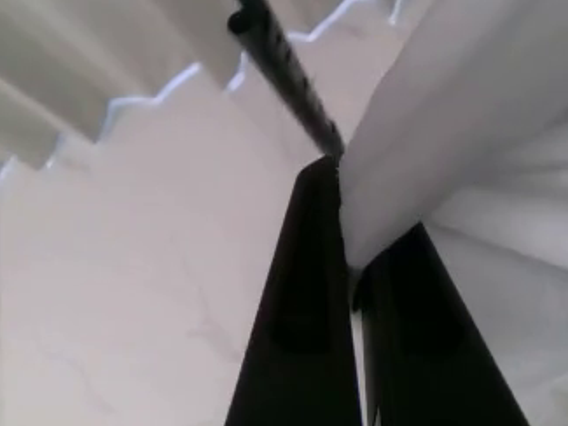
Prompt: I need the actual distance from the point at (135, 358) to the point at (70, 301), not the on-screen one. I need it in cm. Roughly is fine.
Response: 23

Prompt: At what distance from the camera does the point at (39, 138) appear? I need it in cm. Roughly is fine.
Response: 140

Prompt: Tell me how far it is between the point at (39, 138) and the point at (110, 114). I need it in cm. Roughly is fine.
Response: 18

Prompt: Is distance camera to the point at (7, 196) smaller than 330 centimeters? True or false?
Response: true

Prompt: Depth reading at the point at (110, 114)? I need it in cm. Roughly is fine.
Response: 142

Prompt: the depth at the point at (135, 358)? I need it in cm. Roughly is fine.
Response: 120

